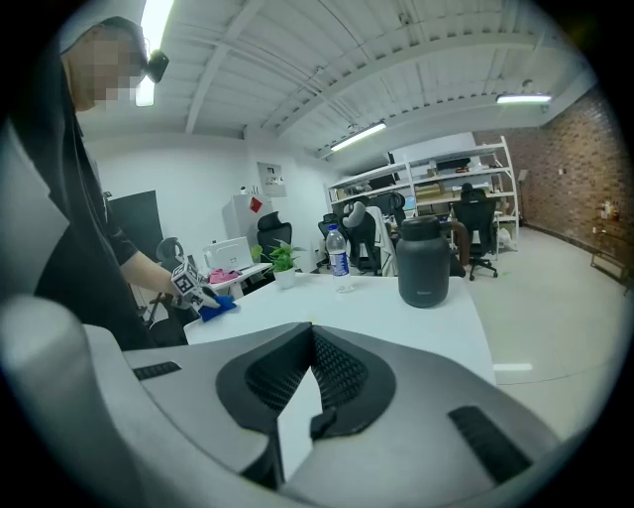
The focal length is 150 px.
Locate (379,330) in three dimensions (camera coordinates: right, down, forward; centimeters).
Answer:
(14.1, 17.9, 28.9)

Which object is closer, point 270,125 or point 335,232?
point 335,232

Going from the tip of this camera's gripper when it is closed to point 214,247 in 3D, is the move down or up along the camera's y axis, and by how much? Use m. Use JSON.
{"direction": "up", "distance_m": 0.067}

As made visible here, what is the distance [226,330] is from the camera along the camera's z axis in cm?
38.9

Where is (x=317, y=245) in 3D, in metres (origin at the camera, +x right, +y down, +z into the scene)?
(0.040, -0.086, 3.285)

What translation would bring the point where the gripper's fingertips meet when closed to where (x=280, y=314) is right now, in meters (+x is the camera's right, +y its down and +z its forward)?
(-0.104, 0.152, 0.340)

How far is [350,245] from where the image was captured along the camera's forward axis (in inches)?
72.98

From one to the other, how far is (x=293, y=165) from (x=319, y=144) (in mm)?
1209

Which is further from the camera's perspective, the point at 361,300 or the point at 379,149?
the point at 379,149

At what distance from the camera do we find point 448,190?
2115 millimetres

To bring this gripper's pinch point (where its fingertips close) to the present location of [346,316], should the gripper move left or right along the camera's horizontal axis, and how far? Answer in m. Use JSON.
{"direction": "right", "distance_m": 0.088}

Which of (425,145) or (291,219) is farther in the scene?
(425,145)

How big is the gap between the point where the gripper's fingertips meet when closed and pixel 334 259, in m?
0.382

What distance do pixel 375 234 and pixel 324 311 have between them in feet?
4.084

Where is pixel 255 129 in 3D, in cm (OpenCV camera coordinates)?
(-104.2, -206.5, 205.7)

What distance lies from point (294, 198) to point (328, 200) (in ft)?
4.197

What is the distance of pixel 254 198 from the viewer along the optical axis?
1.686 metres

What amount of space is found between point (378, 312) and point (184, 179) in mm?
2473

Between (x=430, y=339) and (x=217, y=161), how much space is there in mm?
2753

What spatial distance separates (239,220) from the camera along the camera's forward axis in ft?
5.108

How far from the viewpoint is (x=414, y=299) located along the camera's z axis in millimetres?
320

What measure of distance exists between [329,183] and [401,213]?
303.3 centimetres

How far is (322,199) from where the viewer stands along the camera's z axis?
140.41 inches

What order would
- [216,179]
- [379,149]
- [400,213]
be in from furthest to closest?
[379,149] → [216,179] → [400,213]

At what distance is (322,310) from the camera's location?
0.427 m

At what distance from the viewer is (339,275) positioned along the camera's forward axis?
0.489m

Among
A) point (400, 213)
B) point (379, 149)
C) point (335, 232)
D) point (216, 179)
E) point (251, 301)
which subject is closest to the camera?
point (335, 232)
